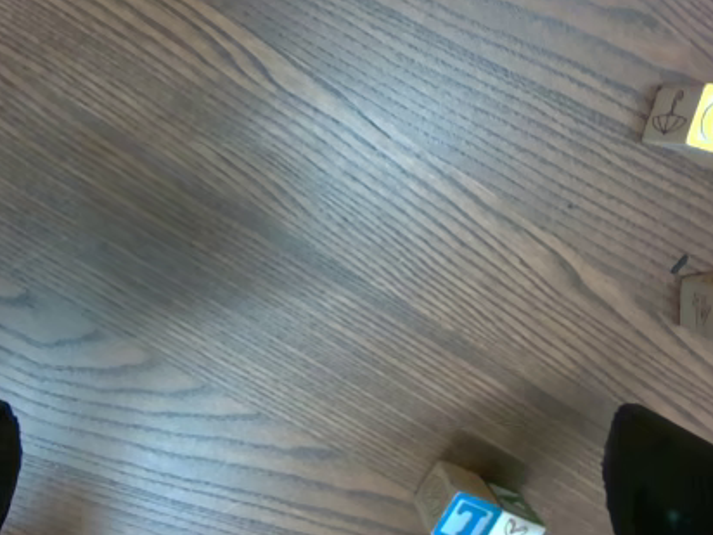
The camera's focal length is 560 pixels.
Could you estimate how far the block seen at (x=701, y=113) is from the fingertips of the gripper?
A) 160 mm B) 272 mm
B

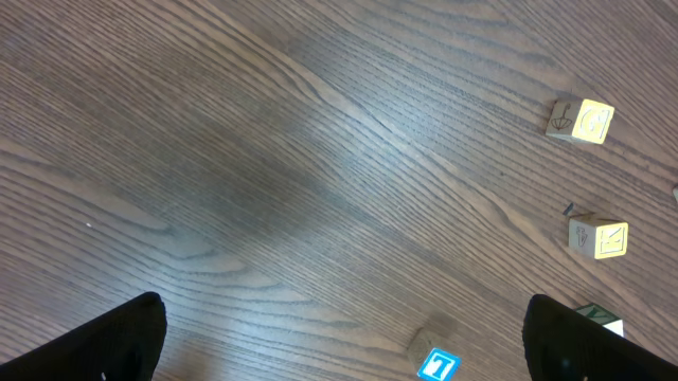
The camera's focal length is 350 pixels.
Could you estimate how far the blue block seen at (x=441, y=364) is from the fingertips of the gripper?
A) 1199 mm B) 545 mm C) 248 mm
C

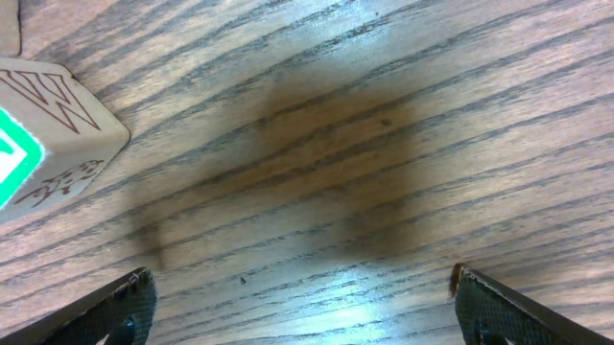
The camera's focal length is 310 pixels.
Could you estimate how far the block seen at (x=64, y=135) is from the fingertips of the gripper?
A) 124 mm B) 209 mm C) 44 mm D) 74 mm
D

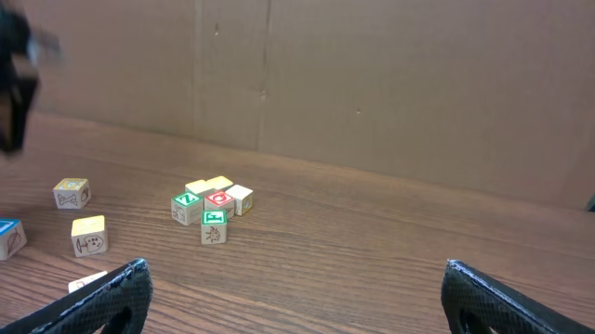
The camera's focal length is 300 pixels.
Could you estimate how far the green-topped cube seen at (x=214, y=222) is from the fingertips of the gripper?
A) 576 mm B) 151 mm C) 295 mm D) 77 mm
C

